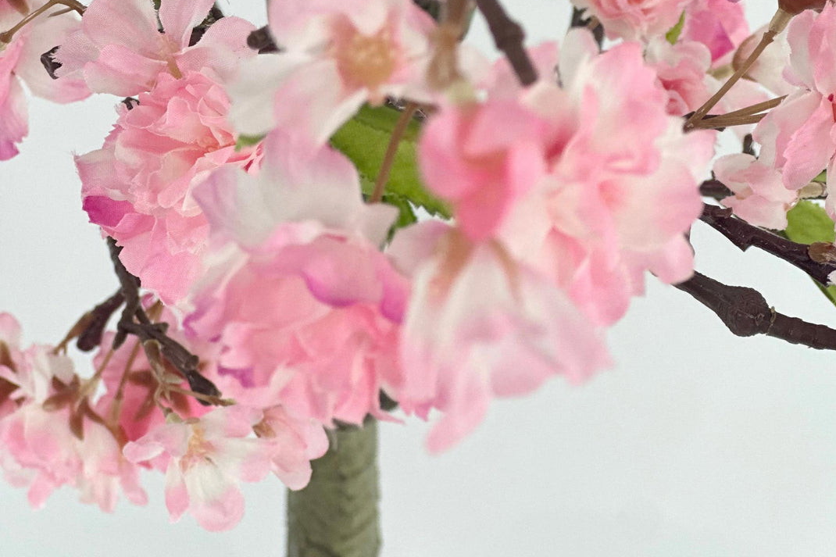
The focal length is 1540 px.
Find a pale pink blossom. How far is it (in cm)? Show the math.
Position in the image: (301, 286)
Edges: (276, 131), (326, 424)
Span in pixels = √((326 − 276)² + (424 − 131)²) = 297 px
Actual span ≈ 5.2 cm
Depth = focal length × actual span / span in pixels = 1540 × 5.2 / 297 = 27.0 cm
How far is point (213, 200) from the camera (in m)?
0.267
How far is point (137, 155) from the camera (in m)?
0.335
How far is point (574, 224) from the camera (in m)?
0.249
